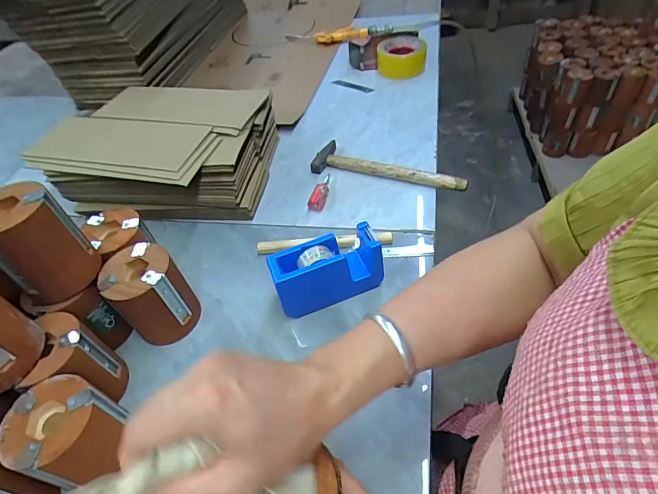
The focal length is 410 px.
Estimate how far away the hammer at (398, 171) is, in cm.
65.2
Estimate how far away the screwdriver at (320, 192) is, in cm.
63.3
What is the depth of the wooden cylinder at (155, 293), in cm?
47.5
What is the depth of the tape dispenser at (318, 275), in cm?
48.7
